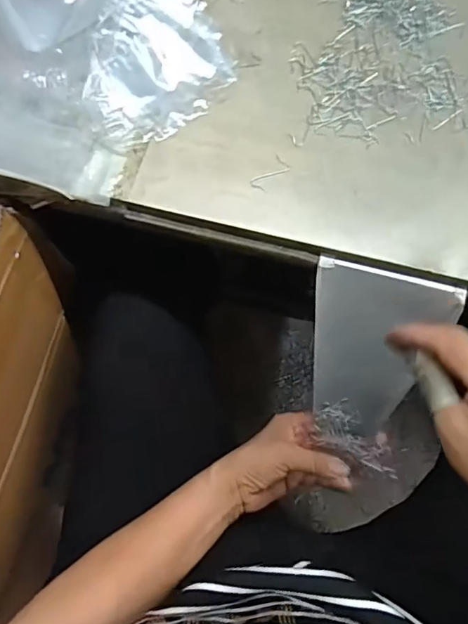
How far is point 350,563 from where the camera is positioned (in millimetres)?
449

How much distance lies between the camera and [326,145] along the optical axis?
0.422m

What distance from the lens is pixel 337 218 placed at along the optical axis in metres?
0.406

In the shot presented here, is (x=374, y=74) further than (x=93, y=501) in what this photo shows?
No

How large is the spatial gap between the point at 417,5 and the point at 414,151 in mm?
155

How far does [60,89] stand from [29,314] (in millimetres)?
215

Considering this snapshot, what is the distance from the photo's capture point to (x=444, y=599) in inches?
16.33

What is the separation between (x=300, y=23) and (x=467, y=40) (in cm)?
15.2

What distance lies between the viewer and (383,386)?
0.474m

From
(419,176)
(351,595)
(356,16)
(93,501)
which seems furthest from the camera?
(93,501)

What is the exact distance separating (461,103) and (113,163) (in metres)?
0.305

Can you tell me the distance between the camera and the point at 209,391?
1.825ft

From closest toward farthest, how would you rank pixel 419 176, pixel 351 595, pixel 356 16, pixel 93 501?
pixel 351 595, pixel 419 176, pixel 356 16, pixel 93 501

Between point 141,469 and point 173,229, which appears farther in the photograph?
point 141,469

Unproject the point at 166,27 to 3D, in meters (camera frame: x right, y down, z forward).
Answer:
(-0.062, -0.261, 0.454)

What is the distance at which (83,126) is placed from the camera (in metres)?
0.432

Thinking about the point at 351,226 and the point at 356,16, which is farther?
the point at 356,16

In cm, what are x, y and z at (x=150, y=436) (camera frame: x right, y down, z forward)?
(-8.8, 13.1, 52.7)

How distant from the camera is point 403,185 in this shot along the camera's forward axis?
16.10 inches

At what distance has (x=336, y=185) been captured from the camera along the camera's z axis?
41.4 centimetres

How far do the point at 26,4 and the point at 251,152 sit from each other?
0.824 feet

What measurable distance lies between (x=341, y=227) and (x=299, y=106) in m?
0.119

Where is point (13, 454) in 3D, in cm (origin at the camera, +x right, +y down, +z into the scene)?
(-23.5, 15.1, 53.2)
